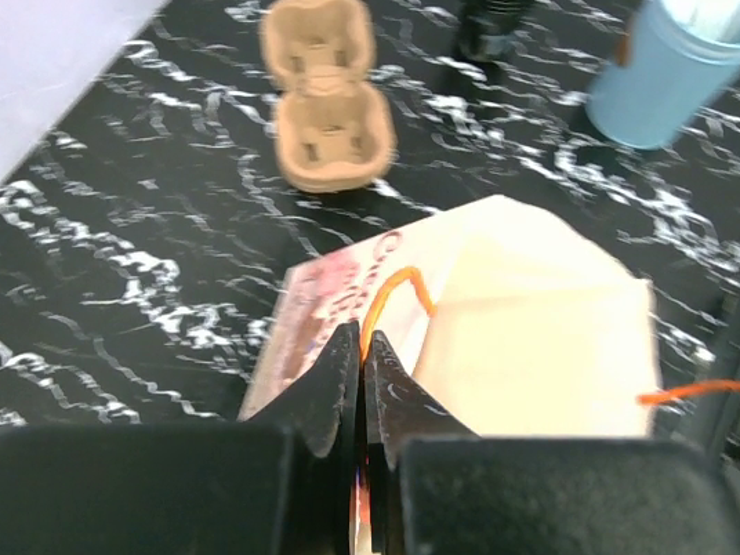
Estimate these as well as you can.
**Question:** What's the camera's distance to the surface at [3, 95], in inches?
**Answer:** Estimated at 20.0 inches.

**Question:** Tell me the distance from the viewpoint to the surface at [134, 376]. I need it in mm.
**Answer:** Depth: 497 millimetres.

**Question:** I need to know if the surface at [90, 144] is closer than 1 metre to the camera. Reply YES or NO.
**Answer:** YES

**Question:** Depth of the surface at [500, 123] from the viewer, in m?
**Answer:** 0.585 metres, roughly.

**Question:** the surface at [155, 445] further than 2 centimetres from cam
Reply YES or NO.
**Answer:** YES

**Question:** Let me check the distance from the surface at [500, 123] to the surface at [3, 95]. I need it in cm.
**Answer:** approx 49.8 centimetres

